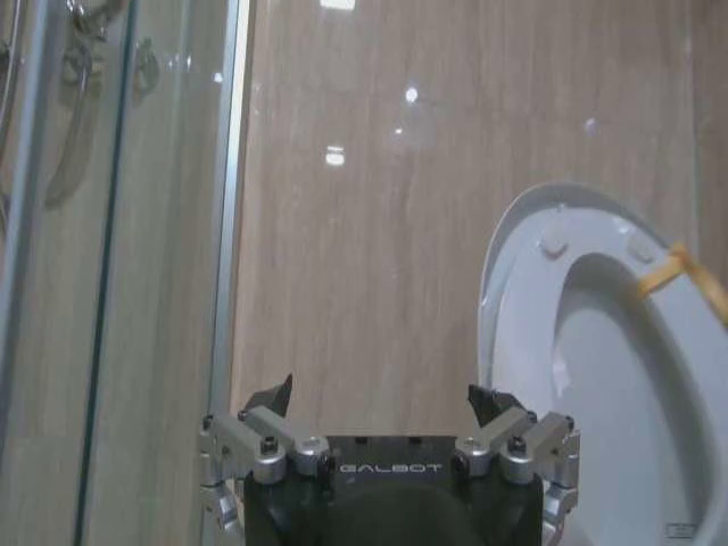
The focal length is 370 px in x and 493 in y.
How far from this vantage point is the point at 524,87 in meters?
0.852

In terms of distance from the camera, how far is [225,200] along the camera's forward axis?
28.85 inches

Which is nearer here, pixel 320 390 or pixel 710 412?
pixel 710 412

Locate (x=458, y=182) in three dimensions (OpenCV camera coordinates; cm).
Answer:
(20.7, -16.4, 81.9)

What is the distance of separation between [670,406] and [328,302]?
0.572 m

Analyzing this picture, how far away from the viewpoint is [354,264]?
780 mm

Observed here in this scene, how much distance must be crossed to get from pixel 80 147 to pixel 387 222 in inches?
24.20

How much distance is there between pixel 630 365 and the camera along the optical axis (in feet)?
1.783

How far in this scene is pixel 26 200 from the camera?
0.701 m

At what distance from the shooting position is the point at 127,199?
0.719 meters

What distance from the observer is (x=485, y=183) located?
2.708ft

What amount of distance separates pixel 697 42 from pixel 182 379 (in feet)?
4.210

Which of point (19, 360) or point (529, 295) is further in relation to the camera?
point (19, 360)

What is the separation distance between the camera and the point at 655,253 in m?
0.538

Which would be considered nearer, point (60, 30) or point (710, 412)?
point (710, 412)

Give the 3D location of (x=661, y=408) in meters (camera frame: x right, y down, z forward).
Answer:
(0.418, 0.135, 0.516)

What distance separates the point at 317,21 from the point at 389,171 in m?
0.293

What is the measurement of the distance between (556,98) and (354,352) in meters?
0.647

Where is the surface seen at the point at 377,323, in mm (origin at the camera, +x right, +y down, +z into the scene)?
(23, 66, 767)

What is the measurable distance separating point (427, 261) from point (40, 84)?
80.7 centimetres

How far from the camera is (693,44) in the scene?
2.915ft
